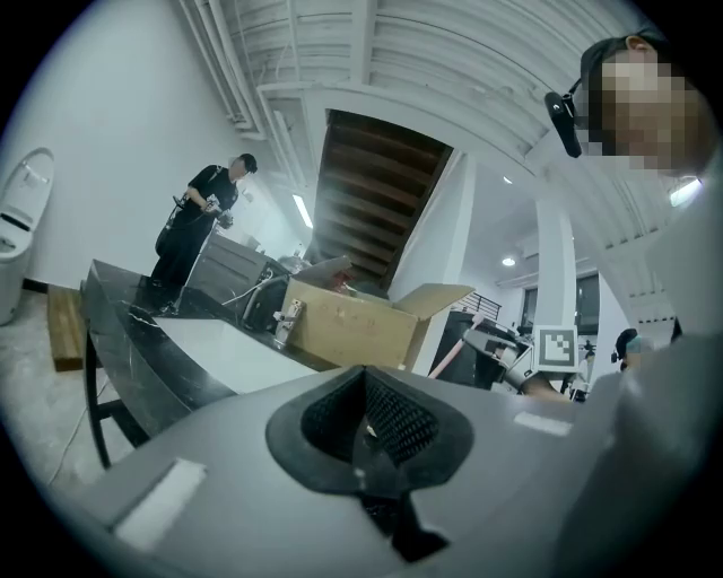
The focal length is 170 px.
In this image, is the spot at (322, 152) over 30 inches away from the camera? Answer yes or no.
yes
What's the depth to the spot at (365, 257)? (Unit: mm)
It's about 2474 millimeters away.
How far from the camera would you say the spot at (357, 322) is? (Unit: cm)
Around 60.3 centimeters.
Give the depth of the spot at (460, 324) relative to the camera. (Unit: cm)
Close to 99.9 centimeters.
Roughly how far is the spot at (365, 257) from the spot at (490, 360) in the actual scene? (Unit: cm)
Roughly 231.9 centimeters in a straight line.
